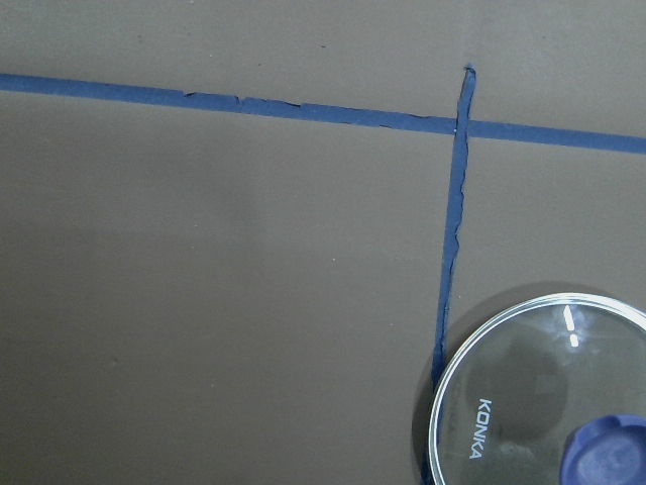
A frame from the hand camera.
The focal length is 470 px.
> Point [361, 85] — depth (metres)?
Approximately 0.284 m.
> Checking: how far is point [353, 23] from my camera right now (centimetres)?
Approximately 28.3 cm.
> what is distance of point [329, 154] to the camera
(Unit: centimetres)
That's 28.5 cm.
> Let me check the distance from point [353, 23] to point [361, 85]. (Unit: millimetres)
Roughly 37 mm in a straight line.
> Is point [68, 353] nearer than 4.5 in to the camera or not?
No
